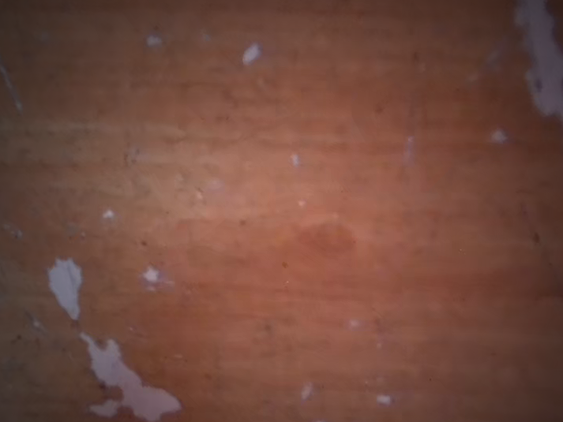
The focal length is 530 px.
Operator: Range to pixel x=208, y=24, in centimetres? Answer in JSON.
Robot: {"value_cm": 9.9}
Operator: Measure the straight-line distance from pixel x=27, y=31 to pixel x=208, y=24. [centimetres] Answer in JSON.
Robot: {"value_cm": 3.2}
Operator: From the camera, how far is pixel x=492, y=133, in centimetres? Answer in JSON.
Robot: {"value_cm": 11.2}
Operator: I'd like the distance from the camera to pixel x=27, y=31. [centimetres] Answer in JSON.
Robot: {"value_cm": 8.9}
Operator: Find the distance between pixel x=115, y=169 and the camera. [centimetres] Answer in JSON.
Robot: {"value_cm": 9.2}
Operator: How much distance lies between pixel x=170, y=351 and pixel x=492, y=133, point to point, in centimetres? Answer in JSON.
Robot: {"value_cm": 6.6}
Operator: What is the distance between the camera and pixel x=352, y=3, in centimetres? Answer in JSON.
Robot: {"value_cm": 10.6}
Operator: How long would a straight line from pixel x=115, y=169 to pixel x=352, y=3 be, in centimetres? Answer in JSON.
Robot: {"value_cm": 4.9}
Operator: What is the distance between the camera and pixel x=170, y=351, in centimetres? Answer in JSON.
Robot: {"value_cm": 9.2}
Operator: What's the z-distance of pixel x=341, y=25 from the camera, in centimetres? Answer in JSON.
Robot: {"value_cm": 10.6}
